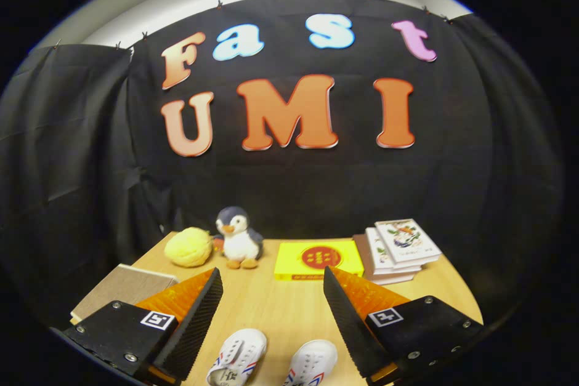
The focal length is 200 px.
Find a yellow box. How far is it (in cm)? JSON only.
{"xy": [318, 260], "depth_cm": 55.2}
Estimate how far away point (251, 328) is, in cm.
35.5
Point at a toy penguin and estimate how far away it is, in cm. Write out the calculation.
Location: (239, 237)
Edge pixels: (223, 241), (259, 233)
Span in the image = √((259 − 223)² + (241 − 233)²) = 37 px
Actual span ≈ 12.0 cm
Depth = focal length × actual span ÷ span in the image = 200 × 12.0 ÷ 37 = 64.9 cm
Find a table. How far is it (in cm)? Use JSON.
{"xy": [278, 309], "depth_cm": 41.7}
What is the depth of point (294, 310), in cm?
40.7
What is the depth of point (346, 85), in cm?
61.6
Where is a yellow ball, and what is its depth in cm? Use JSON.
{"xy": [188, 246], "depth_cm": 58.8}
